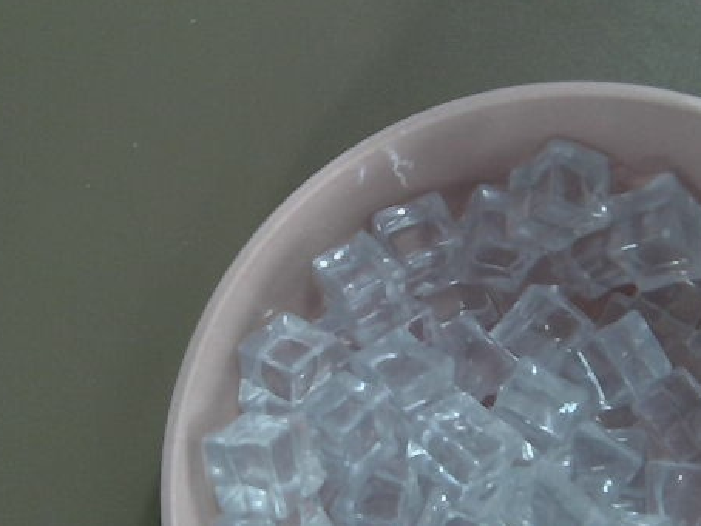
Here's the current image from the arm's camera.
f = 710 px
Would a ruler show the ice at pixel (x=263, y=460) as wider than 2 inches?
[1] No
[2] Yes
1
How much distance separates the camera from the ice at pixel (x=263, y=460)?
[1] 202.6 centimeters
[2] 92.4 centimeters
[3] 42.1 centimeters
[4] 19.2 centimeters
4
